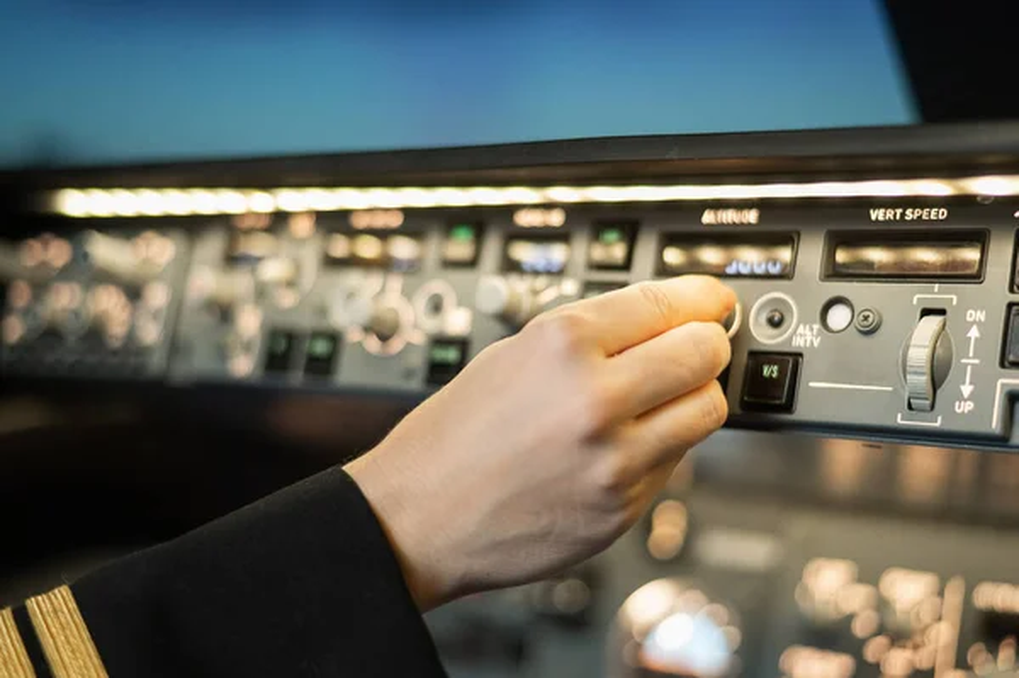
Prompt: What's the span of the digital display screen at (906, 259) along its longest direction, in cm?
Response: 4.3

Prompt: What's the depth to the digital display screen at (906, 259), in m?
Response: 0.474

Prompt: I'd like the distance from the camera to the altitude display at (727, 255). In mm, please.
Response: 500

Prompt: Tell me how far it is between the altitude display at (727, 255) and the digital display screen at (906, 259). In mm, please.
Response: 53

